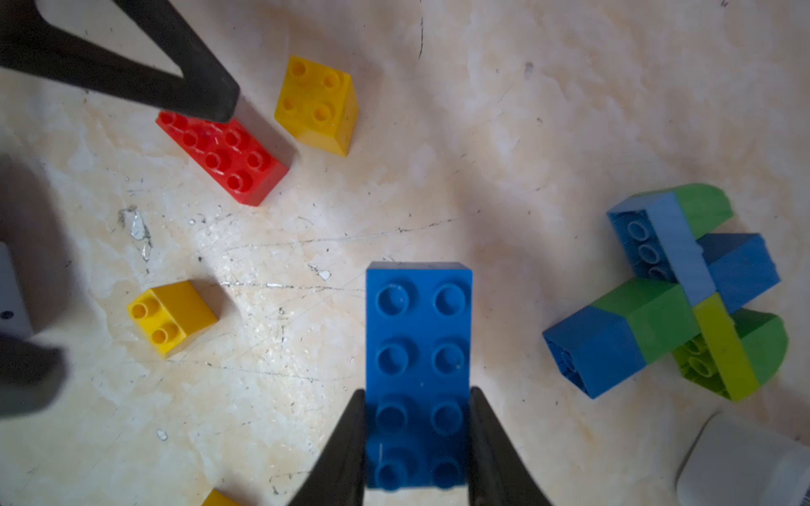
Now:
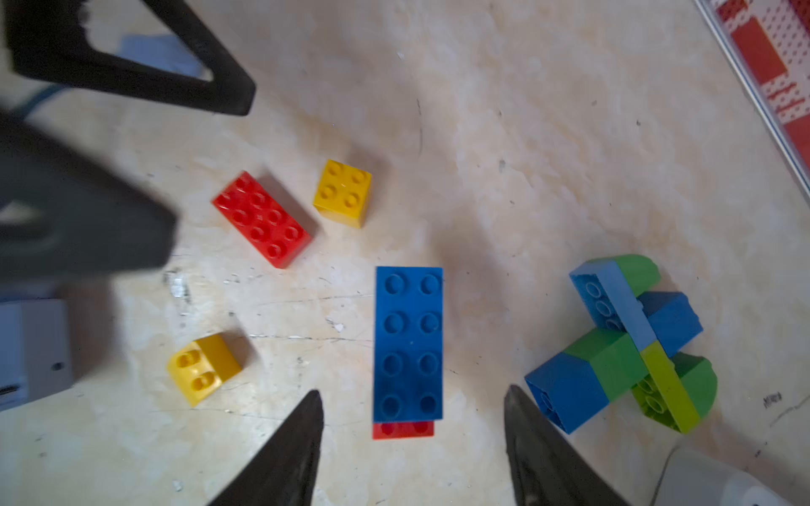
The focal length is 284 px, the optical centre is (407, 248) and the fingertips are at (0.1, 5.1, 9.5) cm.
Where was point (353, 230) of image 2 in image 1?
[336, 157]
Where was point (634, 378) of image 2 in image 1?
[681, 338]
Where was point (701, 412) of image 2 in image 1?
[761, 379]
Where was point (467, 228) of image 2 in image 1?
[480, 155]
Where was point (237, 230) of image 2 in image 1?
[192, 158]
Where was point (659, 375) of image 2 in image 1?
[714, 334]
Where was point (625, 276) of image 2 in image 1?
[684, 213]
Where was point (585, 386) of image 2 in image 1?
[617, 346]
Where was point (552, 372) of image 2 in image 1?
[577, 329]
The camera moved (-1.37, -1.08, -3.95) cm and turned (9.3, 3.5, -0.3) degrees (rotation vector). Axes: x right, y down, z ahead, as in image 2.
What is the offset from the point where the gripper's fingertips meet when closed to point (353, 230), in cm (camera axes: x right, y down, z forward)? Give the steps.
Same point in image 1: (336, 157)
Lens distortion: small
With the camera's turn undone = (336, 157) rotated by (-9.3, -3.5, 0.3) degrees = (321, 204)
Parallax in x = 321 − 353 = -32 px
Pixels from centre = 321 − 407 = -86 px
Depth = (focal length × move right − pixels from centre × move ahead) ÷ parallax = (284 × (-1.37) − (-86) × (-3.95)) ÷ (-32) = (-389.08 − 339.7) ÷ (-32) = -728.78 ÷ (-32) = 22.8 cm
Right of the camera = (x − centre x) × depth ÷ focal length = (353 − 407) × 22.8 ÷ 284 = -4.3 cm
Down from the camera = (y − centre y) × depth ÷ focal length = (230 − 248) × 22.8 ÷ 284 = -1.4 cm
Offset = (right, down, depth) − fingertips = (-4.3, -1.4, 22.8) − (0.1, 5.1, 9.5) = (-4.4, -6.5, 13.3) cm
Between the fingers? no
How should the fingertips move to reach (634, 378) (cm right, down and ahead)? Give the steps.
Same point in image 1: (681, 338)
Lens distortion: small
With the camera's turn undone = (681, 338) rotated by (-9.3, -3.5, 0.3) degrees = (665, 387)
Parallax in x = 665 − 634 = 31 px
Pixels from centre = 665 − 407 = 258 px
Depth = (focal length × move right − pixels from centre × move ahead) ÷ parallax = (284 × (-1.37) − 258 × (-3.95)) ÷ 31 = (-389.08 − (-1019.1)) ÷ 31 = 630.02 ÷ 31 = 20.3 cm
Right of the camera ≈ 16.2 cm
Down from the camera ≈ 8.7 cm
Offset = (right, down, depth) − fingertips = (16.2, 8.7, 20.3) − (0.1, 5.1, 9.5) = (16.1, 3.6, 10.8) cm
Between the fingers? no
